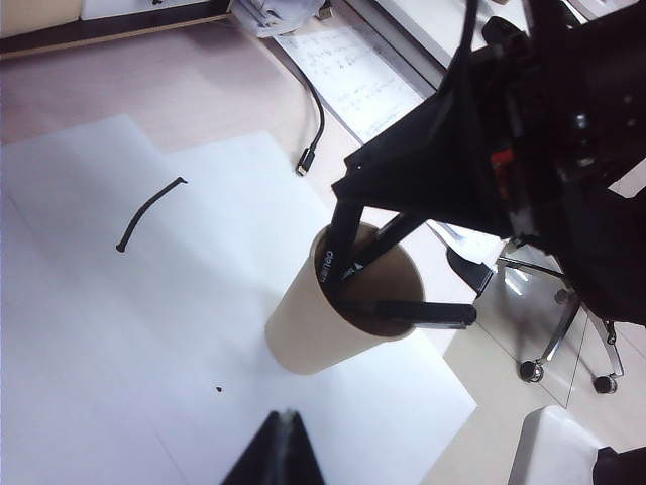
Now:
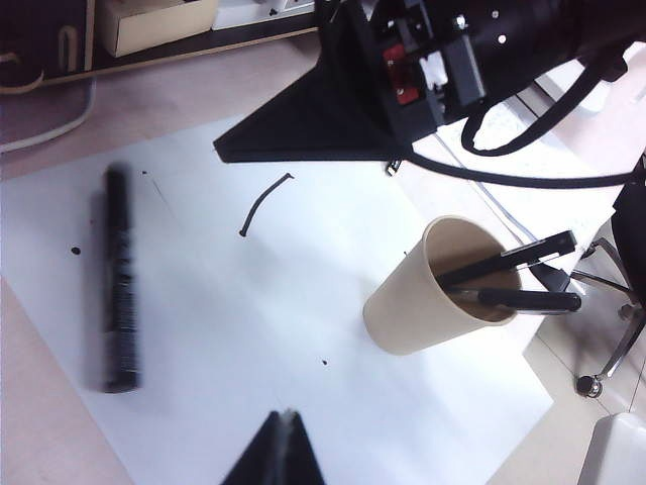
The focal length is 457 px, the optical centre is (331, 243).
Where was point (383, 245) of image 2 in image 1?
[290, 252]
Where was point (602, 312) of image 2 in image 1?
[539, 298]
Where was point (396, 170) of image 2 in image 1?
[306, 169]
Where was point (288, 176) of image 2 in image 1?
[180, 180]
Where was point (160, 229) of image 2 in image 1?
[12, 251]
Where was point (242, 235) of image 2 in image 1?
[120, 250]
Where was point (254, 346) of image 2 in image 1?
[130, 380]
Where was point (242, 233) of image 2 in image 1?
[120, 248]
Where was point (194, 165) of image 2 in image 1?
[60, 172]
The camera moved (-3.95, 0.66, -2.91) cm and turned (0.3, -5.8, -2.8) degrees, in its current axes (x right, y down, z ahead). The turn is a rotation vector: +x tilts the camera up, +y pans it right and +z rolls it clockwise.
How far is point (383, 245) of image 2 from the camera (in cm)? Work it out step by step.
In image 1: (290, 252)
Lens distortion: small
With the camera's turn undone = (290, 252) rotated by (-0.3, 5.8, 2.8) degrees = (336, 253)
Disparity in x = 336 - 383 = -47 px
Pixels from centre = 336 - 331 = 5 px
Depth = (focal length × move right - pixels from centre × move ahead) / disparity = (457 × (-3.95) - 5 × (-2.91)) / (-47) = (-1805.15 - (-14.55)) / (-47) = -1790.6 / (-47) = 38.1 cm
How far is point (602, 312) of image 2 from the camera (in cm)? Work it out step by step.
In image 1: (539, 298)
Lens distortion: small
With the camera's turn undone = (539, 298) rotated by (-0.3, 5.8, 2.8) degrees = (595, 315)
Disparity in x = 595 - 602 = -7 px, too small to triangulate
Depth by eye ≈ 185.4 cm
